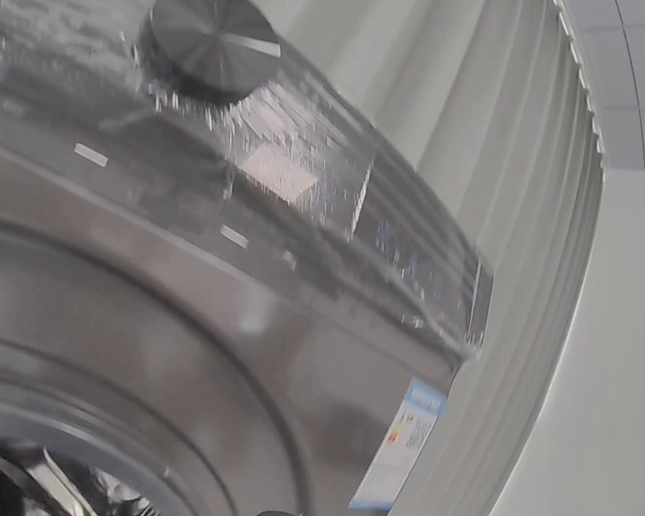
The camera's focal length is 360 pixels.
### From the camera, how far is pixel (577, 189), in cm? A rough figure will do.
It's about 177 centimeters away.

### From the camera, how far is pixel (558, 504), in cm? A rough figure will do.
It's about 161 centimeters away.

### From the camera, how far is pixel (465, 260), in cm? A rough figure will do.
It's about 28 centimeters away.

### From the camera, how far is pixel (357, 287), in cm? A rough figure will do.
It's about 20 centimeters away.

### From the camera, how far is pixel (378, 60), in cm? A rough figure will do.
It's about 75 centimeters away.

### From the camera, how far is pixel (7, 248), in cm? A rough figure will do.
It's about 11 centimeters away.

